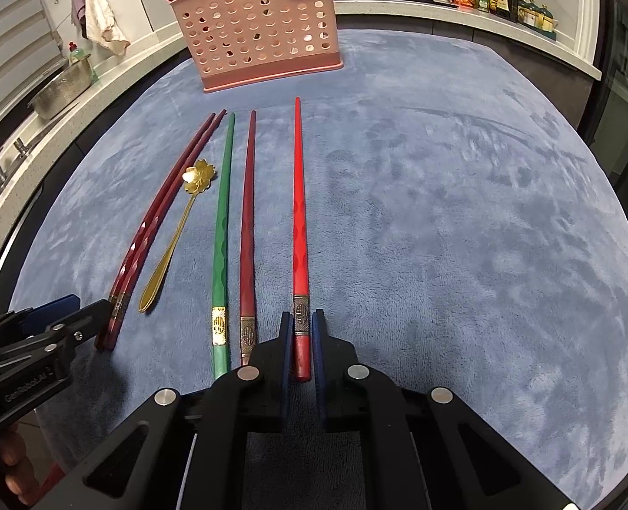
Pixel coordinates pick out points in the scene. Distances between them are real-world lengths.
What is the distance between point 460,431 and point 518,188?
6.67 inches

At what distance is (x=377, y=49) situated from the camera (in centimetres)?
30.4

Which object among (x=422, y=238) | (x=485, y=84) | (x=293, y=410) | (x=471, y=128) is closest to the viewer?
(x=293, y=410)

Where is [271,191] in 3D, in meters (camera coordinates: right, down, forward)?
(-0.027, -0.041, 0.171)

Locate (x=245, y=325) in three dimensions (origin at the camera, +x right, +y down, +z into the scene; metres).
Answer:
(-0.033, 0.034, 0.124)

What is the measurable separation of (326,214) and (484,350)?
0.11 m

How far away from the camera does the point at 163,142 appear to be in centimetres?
23.7

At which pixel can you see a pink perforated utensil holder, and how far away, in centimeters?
(259, 32), 22.3 centimeters

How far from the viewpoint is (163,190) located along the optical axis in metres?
0.19

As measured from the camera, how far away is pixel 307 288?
0.429 ft

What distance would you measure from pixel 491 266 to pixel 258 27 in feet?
1.05

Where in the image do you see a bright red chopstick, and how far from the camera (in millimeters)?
(299,223), 151 millimeters

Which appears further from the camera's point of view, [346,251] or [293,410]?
[346,251]

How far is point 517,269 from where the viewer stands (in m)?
0.12

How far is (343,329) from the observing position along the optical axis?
0.12m

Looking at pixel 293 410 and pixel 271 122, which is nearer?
pixel 293 410

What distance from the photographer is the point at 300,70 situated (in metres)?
0.27

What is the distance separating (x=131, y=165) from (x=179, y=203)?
119 millimetres

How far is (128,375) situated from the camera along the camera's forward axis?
0.12 m
